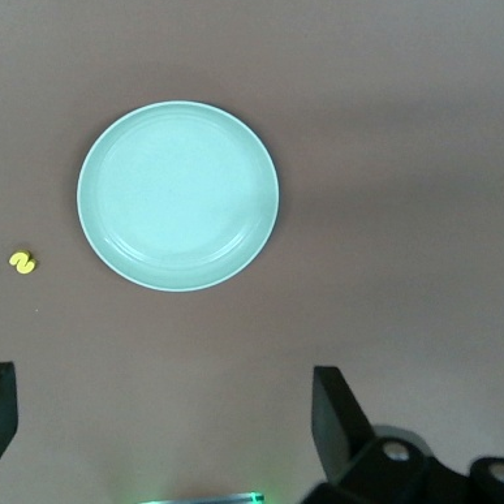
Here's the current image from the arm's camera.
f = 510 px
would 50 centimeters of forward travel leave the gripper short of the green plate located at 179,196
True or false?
False
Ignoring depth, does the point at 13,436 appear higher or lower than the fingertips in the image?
Lower
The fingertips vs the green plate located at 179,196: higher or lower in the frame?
Lower
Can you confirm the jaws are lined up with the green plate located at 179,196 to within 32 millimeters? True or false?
True
